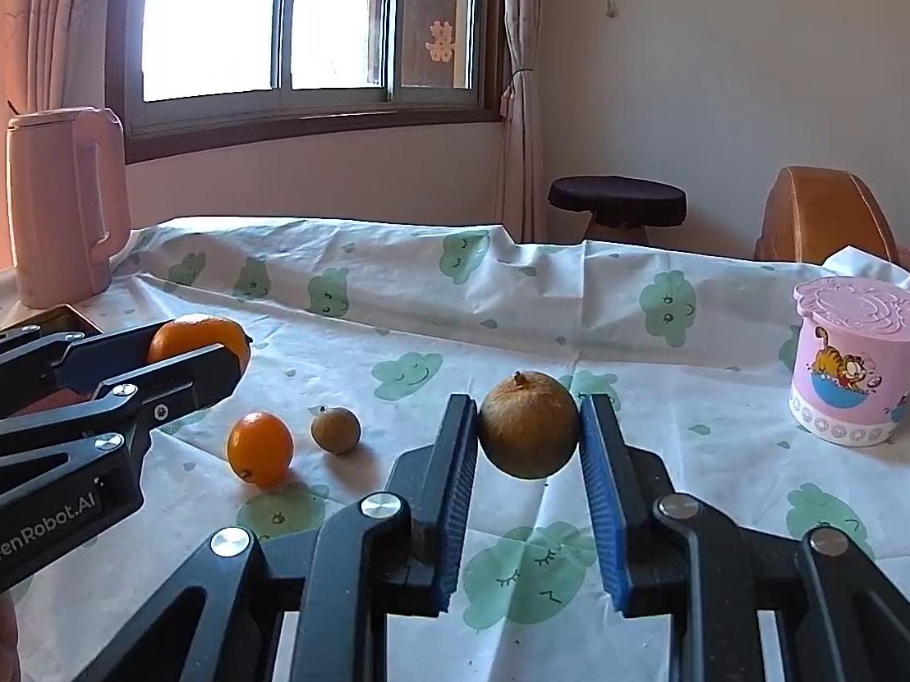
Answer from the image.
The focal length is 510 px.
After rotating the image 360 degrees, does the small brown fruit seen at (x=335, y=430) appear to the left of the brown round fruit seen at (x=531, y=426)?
yes
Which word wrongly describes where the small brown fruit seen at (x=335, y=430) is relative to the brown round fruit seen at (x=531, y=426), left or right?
right
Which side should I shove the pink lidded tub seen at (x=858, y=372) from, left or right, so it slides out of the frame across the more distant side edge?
right
